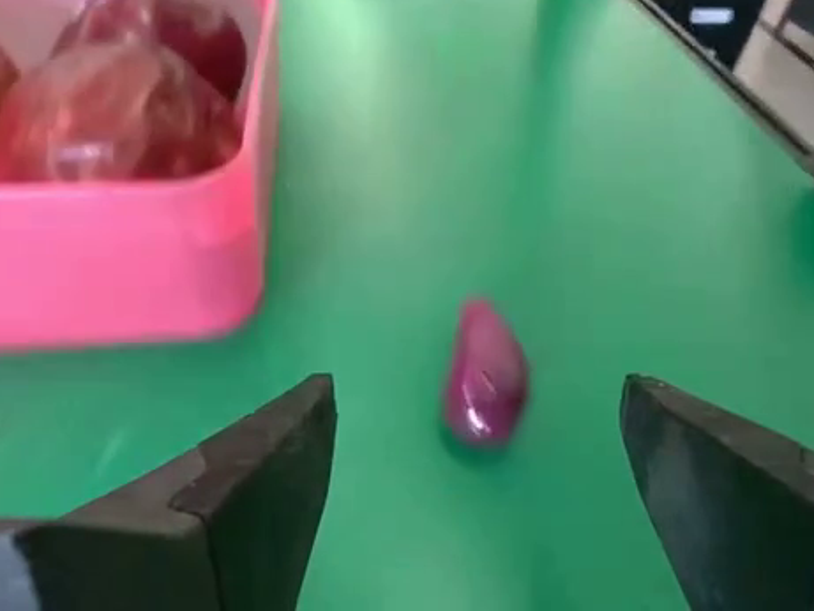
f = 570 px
**To aim straight at the pink tray located at column 9, row 267, how far up or down in the end effector's frame should the gripper travel, in millimetres? No need to be exact.**
Up: 11 mm.

**To center the red apple located at column 135, row 9 on the gripper's axis, what sideways and vertical motion is required, in millimetres? No need to be exact.**
Left: 134 mm, up: 88 mm.

**What left-right shift would put the TCP in line with the pink tray located at column 9, row 267, in millimetres? No need to be exact.**
Left: 125 mm.

**How far does the hand need to go straight ahead to be even with the pink tray located at column 9, row 267, in millimetres? No need to be exact.**
51 mm.

